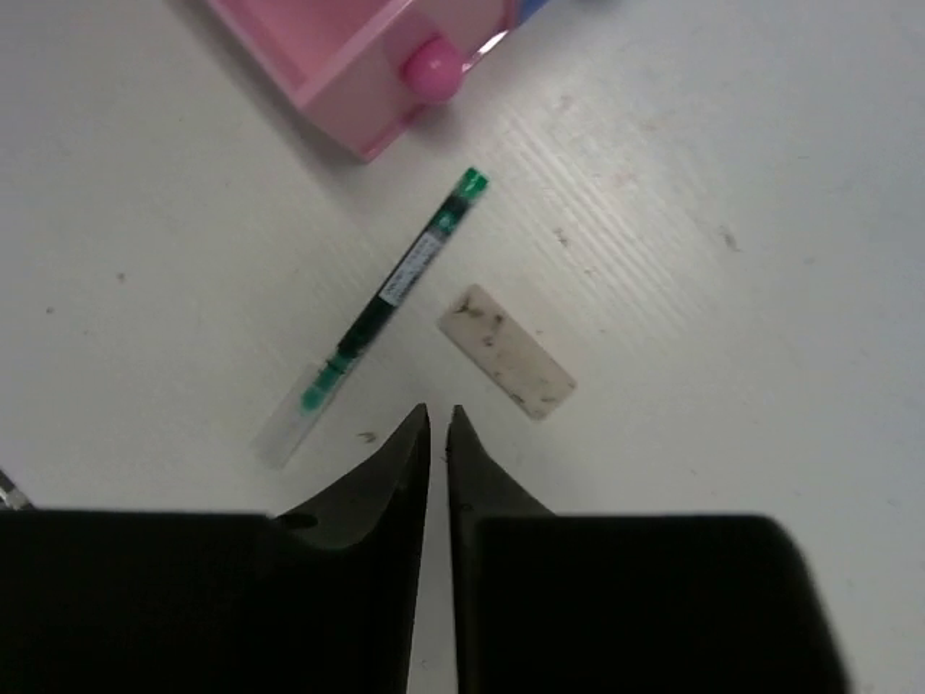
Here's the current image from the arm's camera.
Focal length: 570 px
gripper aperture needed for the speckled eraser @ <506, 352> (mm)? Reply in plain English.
The speckled eraser @ <506, 352> has a width of 23 mm.
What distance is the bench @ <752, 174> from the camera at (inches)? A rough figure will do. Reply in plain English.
From where the picture was taken, the bench @ <752, 174> is about 8 in away.
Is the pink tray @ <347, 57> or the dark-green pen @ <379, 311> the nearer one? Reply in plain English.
Between the pink tray @ <347, 57> and the dark-green pen @ <379, 311>, the one that comes first in depth is the pink tray.
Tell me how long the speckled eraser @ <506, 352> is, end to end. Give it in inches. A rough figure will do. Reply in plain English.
The overall length of the speckled eraser @ <506, 352> works out to 2 in.
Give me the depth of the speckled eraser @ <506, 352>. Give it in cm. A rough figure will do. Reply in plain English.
Along the camera's viewing axis, the speckled eraser @ <506, 352> is 22 cm out.
